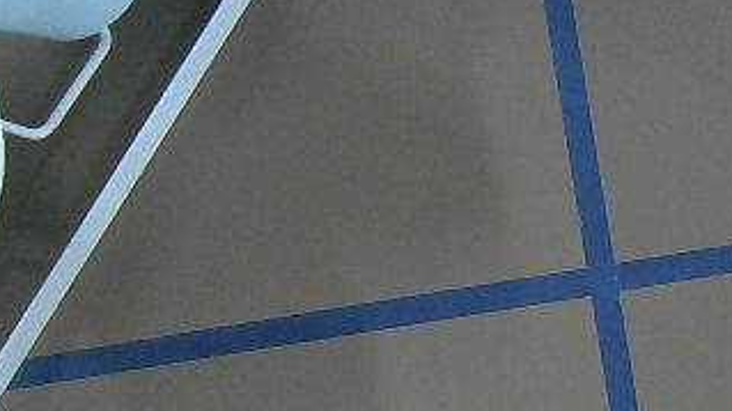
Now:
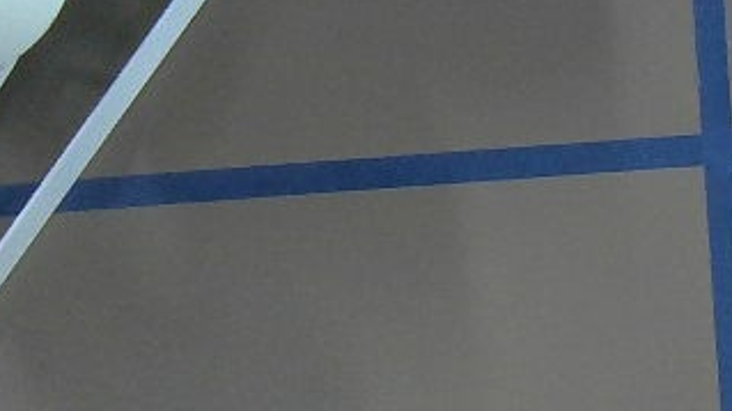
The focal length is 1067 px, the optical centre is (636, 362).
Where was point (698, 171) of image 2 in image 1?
[587, 301]
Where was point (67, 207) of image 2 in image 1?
[17, 385]
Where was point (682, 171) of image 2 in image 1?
[572, 302]
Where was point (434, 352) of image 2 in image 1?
out of view
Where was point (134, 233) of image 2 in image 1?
[78, 402]
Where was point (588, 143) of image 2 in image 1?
[485, 285]
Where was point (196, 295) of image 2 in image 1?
out of view
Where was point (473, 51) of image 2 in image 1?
[375, 213]
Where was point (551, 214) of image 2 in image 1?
[457, 352]
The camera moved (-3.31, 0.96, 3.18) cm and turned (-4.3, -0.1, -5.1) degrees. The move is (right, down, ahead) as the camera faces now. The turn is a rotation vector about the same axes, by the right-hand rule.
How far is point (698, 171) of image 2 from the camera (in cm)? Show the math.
In image 1: (587, 301)
Lens distortion: small
Without the rotation = (587, 301) rotated by (4.3, 0.1, 5.1) degrees = (598, 216)
Shift in x = 598 - 698 = -100 px
Pixels from centre = 598 - 636 = -38 px
Depth = (focal length * move right - pixels from centre * move ahead) / shift = (1067 * (-3.31) - (-38) * 3.18) / (-100) = (-3531.77 - (-120.84)) / (-100) = -3410.93 / (-100) = 34.1 cm
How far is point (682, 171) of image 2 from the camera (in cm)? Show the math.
In image 1: (572, 302)
Lens distortion: small
Without the rotation = (572, 302) rotated by (4.3, 0.1, 5.1) degrees = (583, 216)
Shift in x = 583 - 682 = -99 px
Pixels from centre = 583 - 636 = -53 px
Depth = (focal length * move right - pixels from centre * move ahead) / shift = (1067 * (-3.31) - (-53) * 3.18) / (-99) = (-3531.77 - (-168.54)) / (-99) = -3363.23 / (-99) = 34.0 cm
